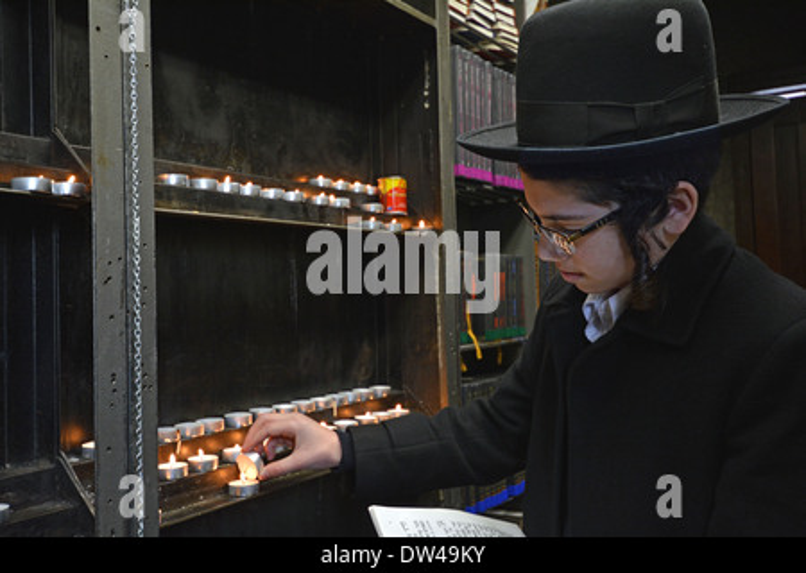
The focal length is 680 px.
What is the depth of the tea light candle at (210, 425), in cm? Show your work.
Opposite edges: (197, 422), (222, 418)
Physical size ≈ 6.2 cm
Size in pixels = √((222 - 197)² + (422 - 418)²) = 25 px
Depth = focal length · physical size / size in pixels = 680 · 6.2 / 25 = 168.6 cm
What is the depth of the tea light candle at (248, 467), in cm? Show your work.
Opposite edges: (250, 452), (250, 480)
Physical size ≈ 6.0 cm
Size in pixels = 480 - 452 = 28 px
Depth = focal length · physical size / size in pixels = 680 · 6.0 / 28 = 145.7 cm
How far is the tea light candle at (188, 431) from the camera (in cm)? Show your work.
Opposite edges: (178, 430), (204, 426)
Physical size ≈ 6.0 cm
Size in pixels = √((204 - 178)² + (430 - 426)²) = 26 px
Depth = focal length · physical size / size in pixels = 680 · 6.0 / 26 = 156.9 cm
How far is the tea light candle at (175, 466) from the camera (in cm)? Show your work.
Opposite edges: (157, 468), (188, 468)
Physical size ≈ 6.4 cm
Size in pixels = 188 - 157 = 31 px
Depth = focal length · physical size / size in pixels = 680 · 6.4 / 31 = 140.4 cm
